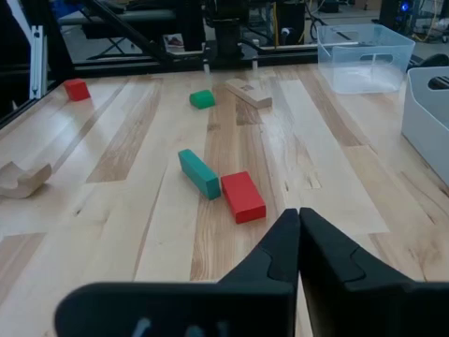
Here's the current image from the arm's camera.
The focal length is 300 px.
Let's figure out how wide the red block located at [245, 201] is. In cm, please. 3.1 cm.
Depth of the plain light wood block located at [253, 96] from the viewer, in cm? 51.9 cm.
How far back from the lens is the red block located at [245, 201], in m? 0.290 m.
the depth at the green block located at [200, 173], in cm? 31.5 cm.
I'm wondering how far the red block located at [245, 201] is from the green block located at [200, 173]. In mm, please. 61 mm.
